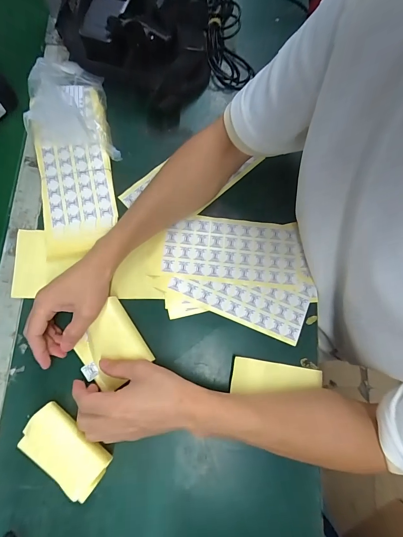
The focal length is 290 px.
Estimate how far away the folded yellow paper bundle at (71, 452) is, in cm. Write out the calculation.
Opposite edges: (29, 419), (98, 483)
Actual span ~ 10.8 cm
Span in pixels = sqrt((98 - 29)**2 + (483 - 419)**2) = 94 px
Depth = focal length * actual span / span in pixels = 290 * 10.8 / 94 = 33.3 cm
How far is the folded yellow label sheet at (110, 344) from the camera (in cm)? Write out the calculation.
Opposite edges: (109, 296), (151, 361)
Actual span ~ 9.5 cm
Span in pixels = sqrt((151 - 109)**2 + (361 - 296)**2) = 77 px
Depth = focal length * actual span / span in pixels = 290 * 9.5 / 77 = 35.8 cm
